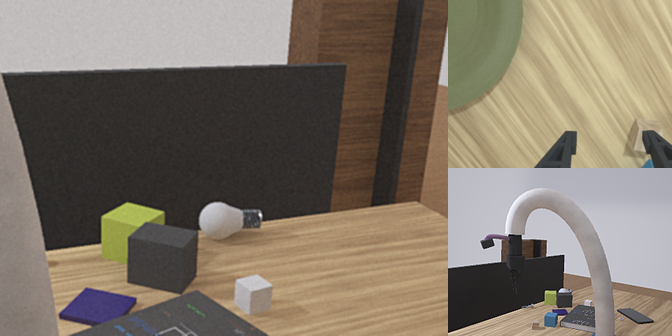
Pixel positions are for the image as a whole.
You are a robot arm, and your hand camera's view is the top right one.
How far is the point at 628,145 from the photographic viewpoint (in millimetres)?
332

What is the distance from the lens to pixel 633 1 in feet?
0.906

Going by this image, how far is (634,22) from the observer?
0.283m

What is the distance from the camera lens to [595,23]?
286 mm

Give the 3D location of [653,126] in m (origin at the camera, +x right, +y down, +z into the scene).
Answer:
(0.093, 0.043, 0.305)

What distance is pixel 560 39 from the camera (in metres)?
0.295

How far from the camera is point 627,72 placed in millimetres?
302

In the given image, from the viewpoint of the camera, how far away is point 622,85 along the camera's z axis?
30.7 cm

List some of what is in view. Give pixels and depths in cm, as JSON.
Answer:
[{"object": "plate", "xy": [453, 15], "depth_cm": 29.2}, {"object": "cube", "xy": [638, 130], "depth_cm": 30.0}]

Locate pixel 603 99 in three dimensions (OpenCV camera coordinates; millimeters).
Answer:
(44, 15, 314)

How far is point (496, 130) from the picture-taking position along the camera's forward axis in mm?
338
